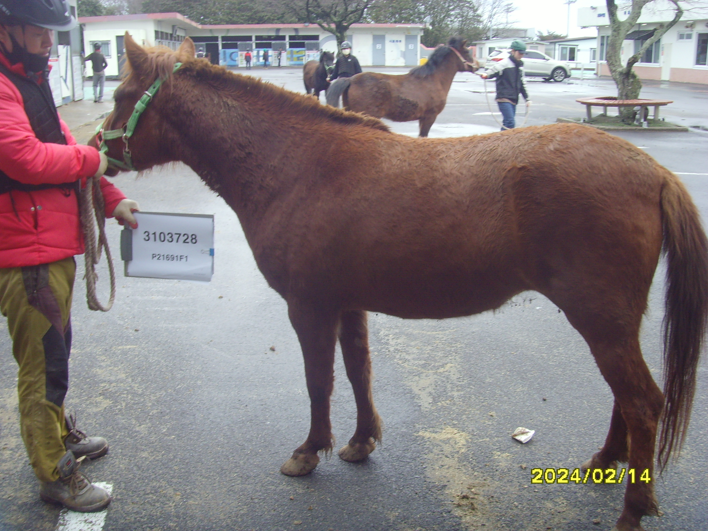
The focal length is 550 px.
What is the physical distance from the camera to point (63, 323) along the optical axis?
2.39 meters

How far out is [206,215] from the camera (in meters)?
2.56

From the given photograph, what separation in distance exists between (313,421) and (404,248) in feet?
3.36

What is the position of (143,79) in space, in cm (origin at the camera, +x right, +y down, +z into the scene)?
(-92, -82, 244)

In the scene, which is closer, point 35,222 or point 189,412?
point 35,222

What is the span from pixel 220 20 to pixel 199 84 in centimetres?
5945

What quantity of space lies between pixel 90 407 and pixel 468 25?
63.0 metres

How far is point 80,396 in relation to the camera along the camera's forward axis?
330 centimetres

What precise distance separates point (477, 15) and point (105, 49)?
39.2m

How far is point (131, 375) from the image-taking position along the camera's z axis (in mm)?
3547

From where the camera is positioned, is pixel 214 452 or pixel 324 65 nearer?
pixel 214 452

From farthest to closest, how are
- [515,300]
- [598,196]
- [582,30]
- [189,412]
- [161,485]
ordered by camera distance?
1. [582,30]
2. [515,300]
3. [189,412]
4. [161,485]
5. [598,196]

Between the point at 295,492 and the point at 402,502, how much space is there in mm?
496

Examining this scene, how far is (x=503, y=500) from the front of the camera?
2.47 metres

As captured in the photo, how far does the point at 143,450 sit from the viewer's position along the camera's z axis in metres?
2.83

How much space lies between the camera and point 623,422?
255 centimetres

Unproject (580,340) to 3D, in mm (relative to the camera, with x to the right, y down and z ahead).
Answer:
(1631, 540, 3998)

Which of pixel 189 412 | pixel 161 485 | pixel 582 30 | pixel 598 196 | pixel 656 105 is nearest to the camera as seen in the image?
pixel 598 196

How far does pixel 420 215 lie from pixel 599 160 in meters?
0.70

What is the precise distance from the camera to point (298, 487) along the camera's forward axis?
2.60m

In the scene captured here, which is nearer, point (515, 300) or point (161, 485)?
point (161, 485)

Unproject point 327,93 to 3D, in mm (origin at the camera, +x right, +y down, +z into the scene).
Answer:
(-510, -3326, 10703)

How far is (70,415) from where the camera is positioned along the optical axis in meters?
2.85
